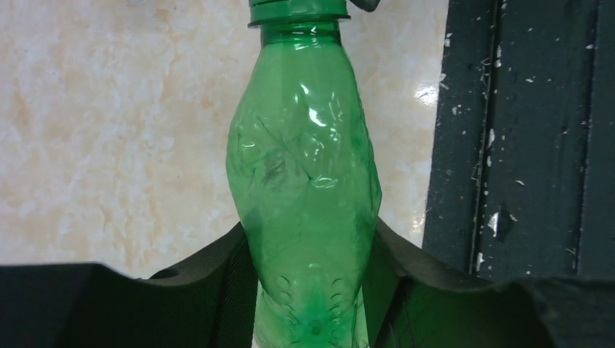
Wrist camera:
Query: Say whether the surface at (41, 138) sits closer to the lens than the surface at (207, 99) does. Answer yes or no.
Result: no
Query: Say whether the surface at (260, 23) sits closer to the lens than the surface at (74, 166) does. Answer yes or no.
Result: yes
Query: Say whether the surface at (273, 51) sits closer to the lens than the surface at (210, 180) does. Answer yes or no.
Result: yes
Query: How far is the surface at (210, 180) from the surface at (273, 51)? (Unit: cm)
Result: 22 centimetres
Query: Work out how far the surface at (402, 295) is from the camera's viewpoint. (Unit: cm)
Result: 8 centimetres
